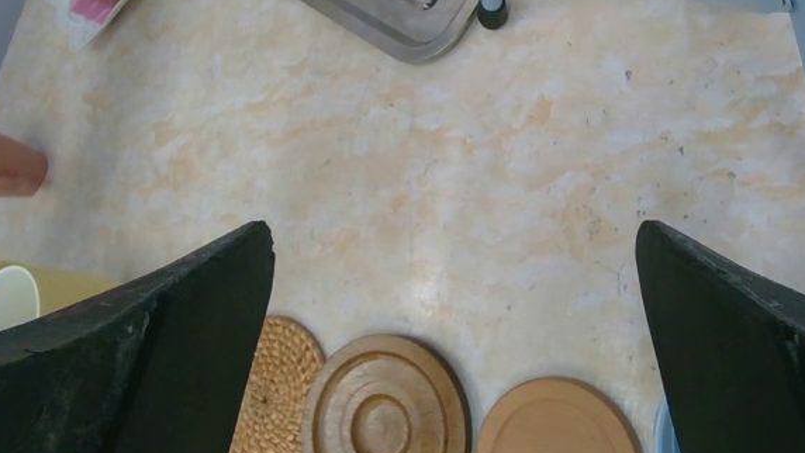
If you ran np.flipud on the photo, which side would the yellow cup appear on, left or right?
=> left
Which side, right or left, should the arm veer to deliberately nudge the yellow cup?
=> left
